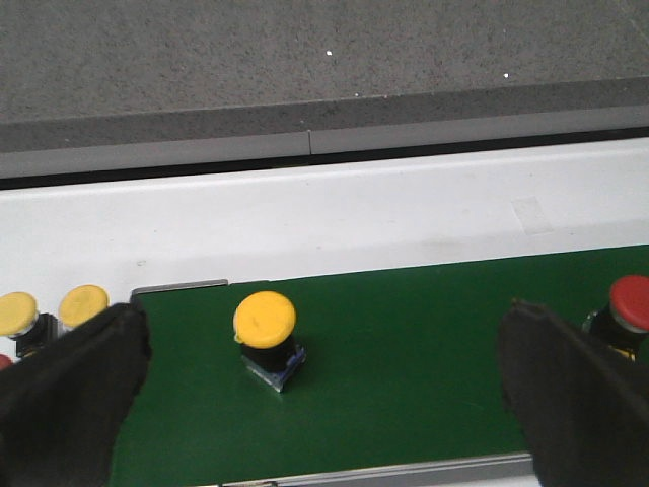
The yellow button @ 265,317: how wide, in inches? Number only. 1.4
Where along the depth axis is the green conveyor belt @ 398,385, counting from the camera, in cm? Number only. 34.8
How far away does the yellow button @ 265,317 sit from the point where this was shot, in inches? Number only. 11.7
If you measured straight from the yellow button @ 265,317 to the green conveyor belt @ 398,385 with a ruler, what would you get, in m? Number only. 0.116
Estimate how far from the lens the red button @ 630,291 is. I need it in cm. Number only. 31.1
